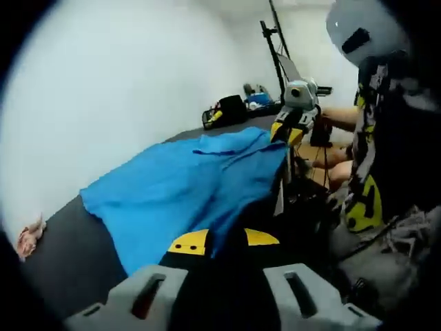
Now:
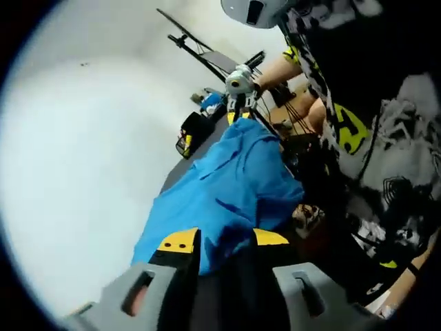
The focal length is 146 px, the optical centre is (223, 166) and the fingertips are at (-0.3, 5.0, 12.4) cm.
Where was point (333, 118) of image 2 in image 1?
[358, 187]
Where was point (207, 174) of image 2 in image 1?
[201, 152]
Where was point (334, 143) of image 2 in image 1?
[342, 209]
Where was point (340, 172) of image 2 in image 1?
[328, 238]
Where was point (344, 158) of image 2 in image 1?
[341, 230]
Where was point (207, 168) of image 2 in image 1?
[206, 147]
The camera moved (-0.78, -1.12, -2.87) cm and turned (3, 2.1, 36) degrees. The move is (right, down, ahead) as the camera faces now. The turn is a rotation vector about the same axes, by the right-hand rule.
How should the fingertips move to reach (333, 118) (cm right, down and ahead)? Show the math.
Same point in image 1: (358, 187)
Lens distortion: too large to triangulate
Estimated depth ≈ 18.7 cm
Right of the camera ≈ 19.0 cm
Down from the camera ≈ -8.3 cm
From the fingertips = (right, down, depth) − fingertips = (19.0, -8.3, 18.7) − (-0.3, 5.0, 12.4) = (19.3, -13.3, 6.3) cm
Would closing now pinch that exact spot? no
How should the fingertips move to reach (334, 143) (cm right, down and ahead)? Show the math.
Same point in image 1: (342, 209)
Lens distortion: too large to triangulate
Estimated depth ≈ 21.7 cm
Right of the camera ≈ 21.4 cm
Down from the camera ≈ -4.5 cm
From the fingertips = (right, down, depth) − fingertips = (21.4, -4.5, 21.7) − (-0.3, 5.0, 12.4) = (21.7, -9.5, 9.3) cm
Would closing now pinch that exact spot? no
